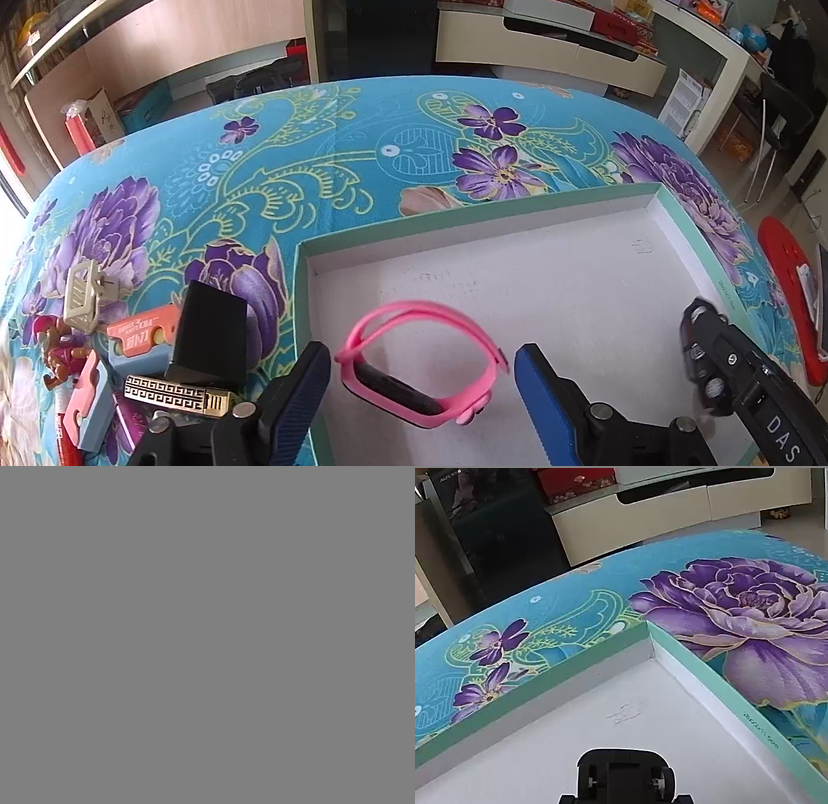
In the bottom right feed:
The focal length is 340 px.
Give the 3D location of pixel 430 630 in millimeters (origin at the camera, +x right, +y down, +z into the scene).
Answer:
(-712, -56, 1134)

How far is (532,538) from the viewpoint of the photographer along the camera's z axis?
119.4cm

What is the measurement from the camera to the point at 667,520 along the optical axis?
4.437 ft

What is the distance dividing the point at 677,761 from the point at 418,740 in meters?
0.229

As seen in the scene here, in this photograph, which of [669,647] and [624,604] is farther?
[624,604]

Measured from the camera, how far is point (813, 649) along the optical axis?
211 mm

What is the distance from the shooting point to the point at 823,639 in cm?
21.7

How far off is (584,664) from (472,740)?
96 millimetres

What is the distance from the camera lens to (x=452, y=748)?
0.678 ft

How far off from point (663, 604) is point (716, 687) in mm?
133

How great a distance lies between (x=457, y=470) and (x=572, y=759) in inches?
45.06

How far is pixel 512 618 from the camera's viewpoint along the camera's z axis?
357mm

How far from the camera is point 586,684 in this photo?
0.769ft

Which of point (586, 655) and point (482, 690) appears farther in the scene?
point (482, 690)

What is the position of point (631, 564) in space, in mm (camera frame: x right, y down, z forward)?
(11, -82, 382)

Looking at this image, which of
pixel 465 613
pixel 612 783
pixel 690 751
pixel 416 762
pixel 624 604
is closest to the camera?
pixel 612 783

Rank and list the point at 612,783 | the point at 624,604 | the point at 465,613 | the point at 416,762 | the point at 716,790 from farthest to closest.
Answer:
1. the point at 465,613
2. the point at 624,604
3. the point at 416,762
4. the point at 716,790
5. the point at 612,783

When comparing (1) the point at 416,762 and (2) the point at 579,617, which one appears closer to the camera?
(1) the point at 416,762

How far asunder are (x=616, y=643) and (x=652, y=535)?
1220 mm

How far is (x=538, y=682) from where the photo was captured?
0.722 ft

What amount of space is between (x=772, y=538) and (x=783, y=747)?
34.1cm

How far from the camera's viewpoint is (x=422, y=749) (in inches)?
7.80

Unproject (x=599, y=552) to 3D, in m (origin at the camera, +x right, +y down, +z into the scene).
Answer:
(-0.085, -0.339, 1.330)
